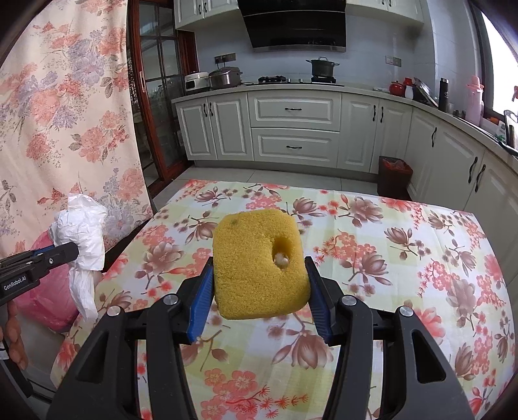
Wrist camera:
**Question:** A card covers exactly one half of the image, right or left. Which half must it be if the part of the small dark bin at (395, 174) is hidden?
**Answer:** right

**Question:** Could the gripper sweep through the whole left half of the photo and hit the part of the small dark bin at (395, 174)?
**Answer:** no

